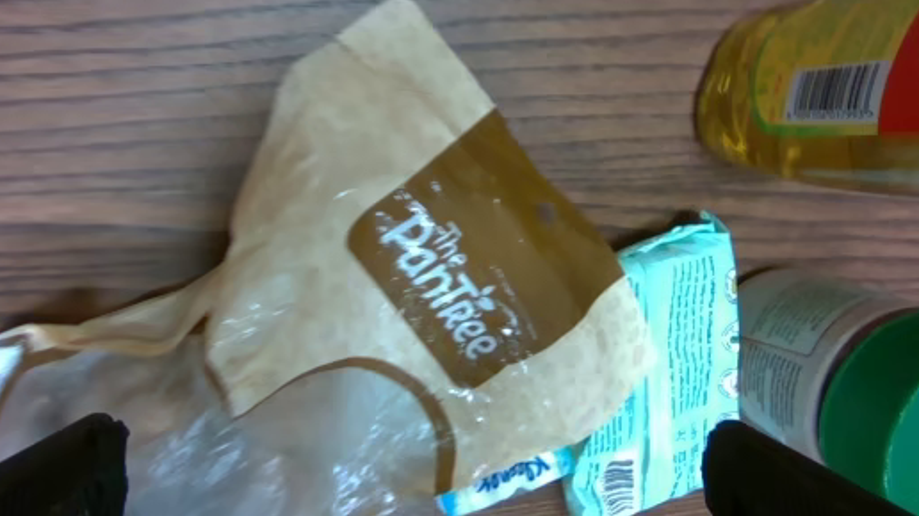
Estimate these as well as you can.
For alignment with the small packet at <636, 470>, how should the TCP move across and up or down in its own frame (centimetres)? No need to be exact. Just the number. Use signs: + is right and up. (8, -10)
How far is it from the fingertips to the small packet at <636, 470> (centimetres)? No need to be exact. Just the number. 16
